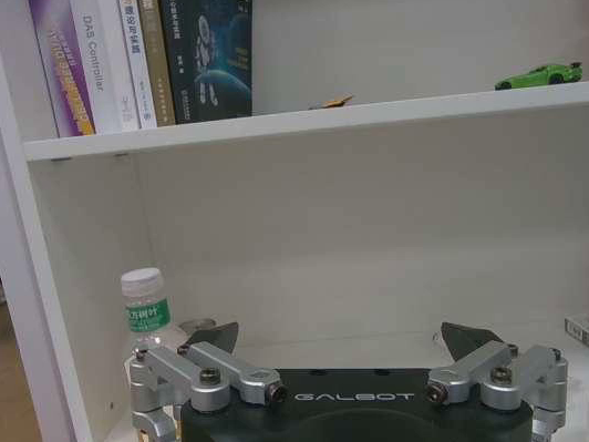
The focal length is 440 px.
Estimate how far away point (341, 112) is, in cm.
40.6
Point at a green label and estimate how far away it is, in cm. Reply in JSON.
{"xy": [147, 318], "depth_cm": 44.2}
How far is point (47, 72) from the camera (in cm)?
46.5
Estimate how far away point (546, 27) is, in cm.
60.3
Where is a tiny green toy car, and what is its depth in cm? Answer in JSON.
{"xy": [551, 74], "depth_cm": 43.2}
